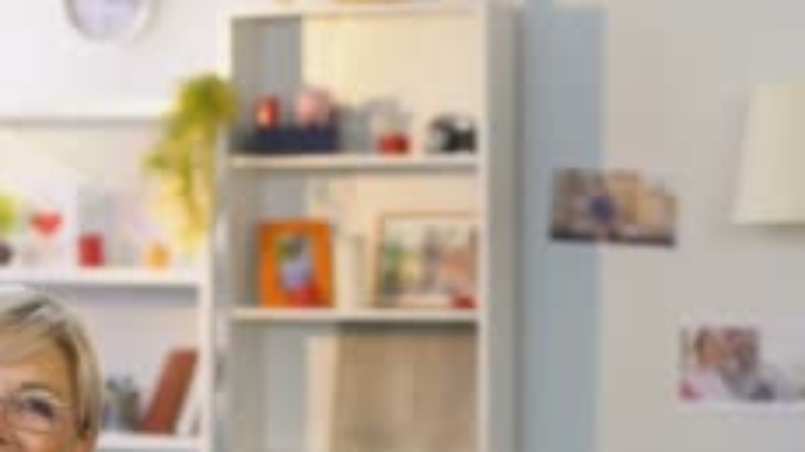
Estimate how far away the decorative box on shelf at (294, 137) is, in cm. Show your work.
Endpoints: (236, 139), (340, 139)
True span ≈ 22.8 cm
Span in pixels = 340 − 236 = 104 px
Focal length ≈ 2790 px
Distance from the camera = focal length × true span / span in pixels = 2790 × 22.8 / 104 = 611.7 cm
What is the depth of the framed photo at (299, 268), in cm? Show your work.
Endpoints: (296, 217), (296, 308)
True span ≈ 20.3 cm
Span in pixels = 308 − 217 = 91 px
Distance from the camera = focal length × true span / span in pixels = 2790 × 20.3 / 91 = 622.4 cm
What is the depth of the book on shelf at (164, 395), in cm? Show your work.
Endpoints: (188, 345), (154, 434)
True span ≈ 21.7 cm
Span in pixels = √((188 − 154)² + (434 − 345)²) = 95 px
Distance from the camera = focal length × true span / span in pixels = 2790 × 21.7 / 95 = 637.3 cm
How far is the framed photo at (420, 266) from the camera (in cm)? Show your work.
Endpoints: (374, 258), (478, 258)
True span ≈ 22.9 cm
Span in pixels = 478 − 374 = 104 px
Distance from the camera = focal length × true span / span in pixels = 2790 × 22.9 / 104 = 614.3 cm
